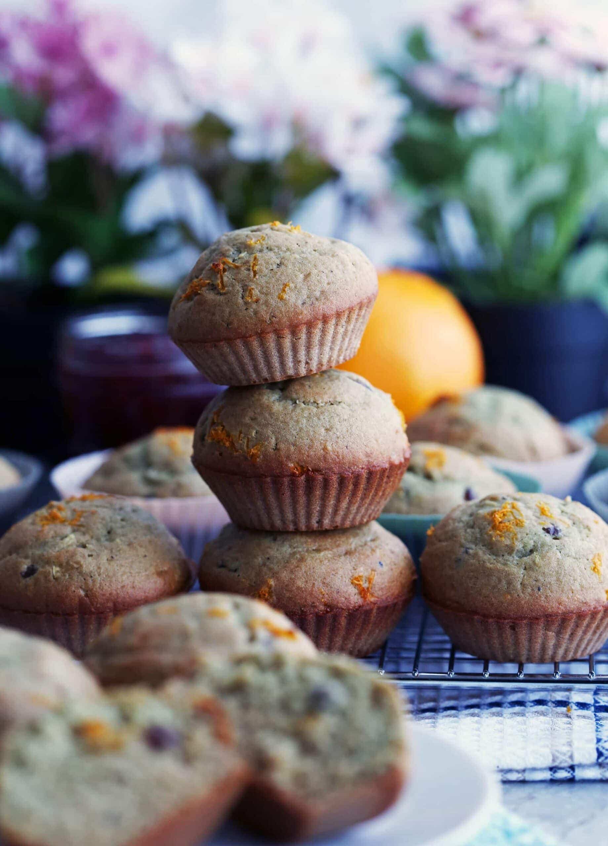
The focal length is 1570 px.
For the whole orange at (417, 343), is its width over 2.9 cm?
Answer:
yes
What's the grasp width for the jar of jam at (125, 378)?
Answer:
7.3 cm
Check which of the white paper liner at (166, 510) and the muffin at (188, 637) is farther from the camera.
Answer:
the white paper liner
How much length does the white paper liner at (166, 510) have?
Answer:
7.0 cm
